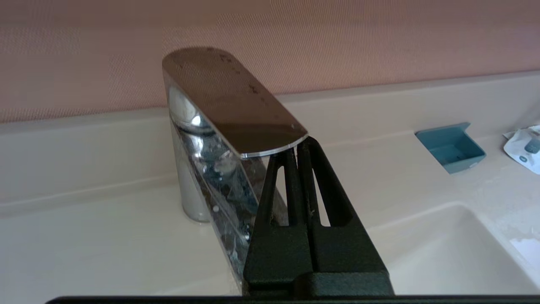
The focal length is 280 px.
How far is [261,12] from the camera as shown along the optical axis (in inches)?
8.46

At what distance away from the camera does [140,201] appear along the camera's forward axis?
279mm

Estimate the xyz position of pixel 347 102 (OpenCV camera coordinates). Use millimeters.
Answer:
(89, -62, 311)

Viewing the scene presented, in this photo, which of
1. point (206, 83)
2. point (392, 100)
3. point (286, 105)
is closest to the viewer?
point (206, 83)

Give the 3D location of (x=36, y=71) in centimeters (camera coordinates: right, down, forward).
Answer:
(-16.3, -6.0, 19.0)

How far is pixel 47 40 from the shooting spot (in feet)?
0.59

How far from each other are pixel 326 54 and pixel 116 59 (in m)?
0.18

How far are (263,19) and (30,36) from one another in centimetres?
15.9

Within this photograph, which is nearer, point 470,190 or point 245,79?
point 245,79

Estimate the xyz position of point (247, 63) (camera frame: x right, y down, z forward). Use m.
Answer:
(-0.019, -0.083, 0.243)

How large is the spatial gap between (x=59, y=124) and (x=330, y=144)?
0.28 m

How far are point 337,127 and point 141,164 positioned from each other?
0.22 meters

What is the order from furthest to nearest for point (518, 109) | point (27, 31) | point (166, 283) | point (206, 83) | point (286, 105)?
point (518, 109) → point (286, 105) → point (166, 283) → point (27, 31) → point (206, 83)

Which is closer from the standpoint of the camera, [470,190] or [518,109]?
[470,190]

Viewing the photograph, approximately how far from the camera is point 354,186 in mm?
320

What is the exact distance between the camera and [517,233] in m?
0.36

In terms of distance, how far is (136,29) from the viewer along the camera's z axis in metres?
0.19

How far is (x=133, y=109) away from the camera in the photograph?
0.783 feet

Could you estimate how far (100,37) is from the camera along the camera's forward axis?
0.19m

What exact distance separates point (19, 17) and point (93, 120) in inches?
3.25

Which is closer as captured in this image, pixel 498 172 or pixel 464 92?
pixel 464 92

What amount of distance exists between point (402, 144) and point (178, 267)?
317 millimetres

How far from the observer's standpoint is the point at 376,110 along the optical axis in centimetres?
33.6
